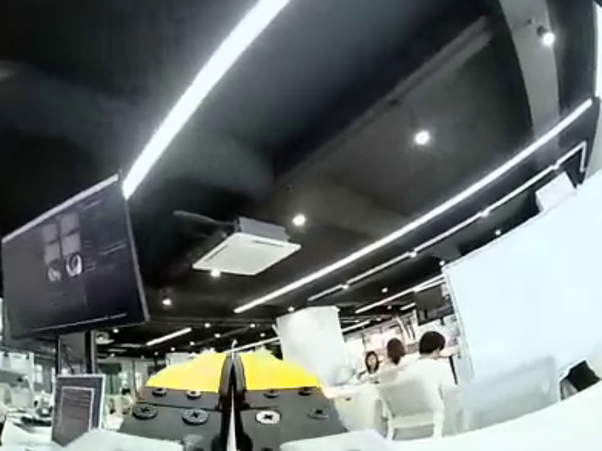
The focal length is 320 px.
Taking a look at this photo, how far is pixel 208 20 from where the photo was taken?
1.79 m

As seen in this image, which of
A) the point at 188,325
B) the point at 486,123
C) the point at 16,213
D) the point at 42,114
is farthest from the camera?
the point at 188,325

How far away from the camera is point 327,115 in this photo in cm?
276.8

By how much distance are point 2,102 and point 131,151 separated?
1.26 m

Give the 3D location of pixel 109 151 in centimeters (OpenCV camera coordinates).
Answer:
(-163.3, -64.9, 239.1)

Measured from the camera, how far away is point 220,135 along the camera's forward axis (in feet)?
8.66

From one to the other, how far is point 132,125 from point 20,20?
129.5cm

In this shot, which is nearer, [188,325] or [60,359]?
[60,359]

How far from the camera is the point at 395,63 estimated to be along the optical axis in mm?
2422

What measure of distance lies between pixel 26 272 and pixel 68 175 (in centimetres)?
228.2

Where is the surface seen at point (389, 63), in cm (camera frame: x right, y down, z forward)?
(80.2, -132.3, 241.4)

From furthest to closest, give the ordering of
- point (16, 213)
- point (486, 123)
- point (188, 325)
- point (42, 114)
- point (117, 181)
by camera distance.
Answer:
point (188, 325), point (486, 123), point (16, 213), point (42, 114), point (117, 181)

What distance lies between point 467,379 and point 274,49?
89.71 inches

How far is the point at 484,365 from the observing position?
100.2cm

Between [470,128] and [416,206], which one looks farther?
[416,206]

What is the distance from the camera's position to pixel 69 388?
617 millimetres

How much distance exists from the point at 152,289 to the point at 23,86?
3530 mm

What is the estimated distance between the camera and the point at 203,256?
11.185 feet

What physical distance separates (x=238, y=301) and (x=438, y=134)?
4.09m

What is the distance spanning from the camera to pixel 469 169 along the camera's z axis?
389.2 cm

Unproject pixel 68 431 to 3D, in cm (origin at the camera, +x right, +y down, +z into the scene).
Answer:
(-55.4, 55.7, 54.3)

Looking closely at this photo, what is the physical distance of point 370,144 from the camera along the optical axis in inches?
122.47
